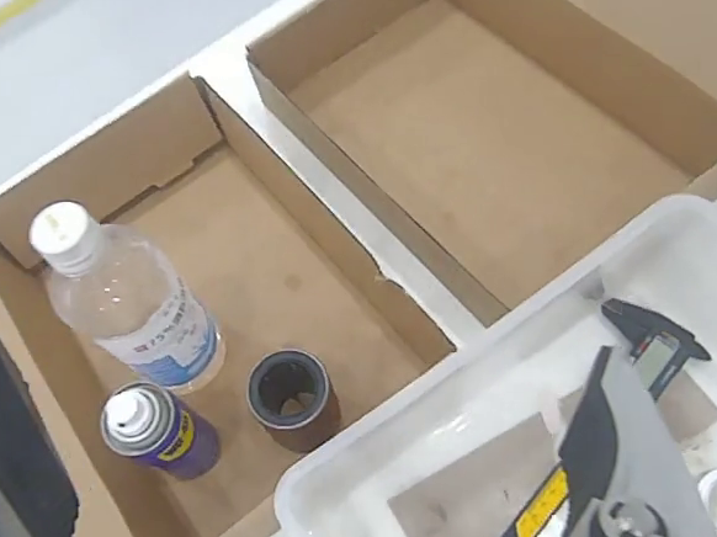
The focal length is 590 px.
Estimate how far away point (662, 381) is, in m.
0.368
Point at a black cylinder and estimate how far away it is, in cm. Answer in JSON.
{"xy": [307, 413], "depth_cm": 34.2}
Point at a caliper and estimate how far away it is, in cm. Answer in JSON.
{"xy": [658, 350], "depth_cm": 37.7}
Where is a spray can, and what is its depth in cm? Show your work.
Pixel: (159, 431)
Edges: (146, 465), (178, 396)
Apparent size = sqrt((178 - 146)^2 + (465 - 396)^2) = 76 px
Physical size: about 4.4 cm
Distance from the camera = focal length * physical size / apparent size = 590 * 4.4 / 76 = 34.2 cm
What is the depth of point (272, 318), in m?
0.450
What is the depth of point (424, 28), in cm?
54.2
